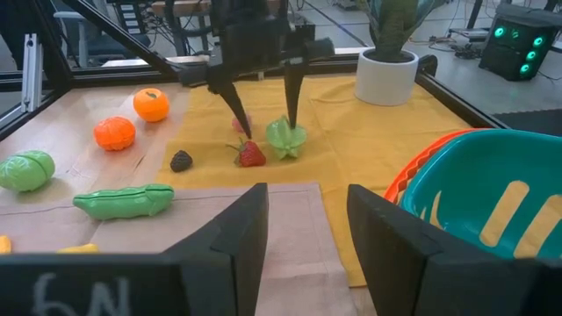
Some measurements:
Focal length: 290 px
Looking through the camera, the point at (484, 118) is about 42 centimeters away.
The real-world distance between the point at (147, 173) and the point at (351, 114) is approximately 32 centimeters.
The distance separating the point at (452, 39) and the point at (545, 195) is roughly 414 centimeters.
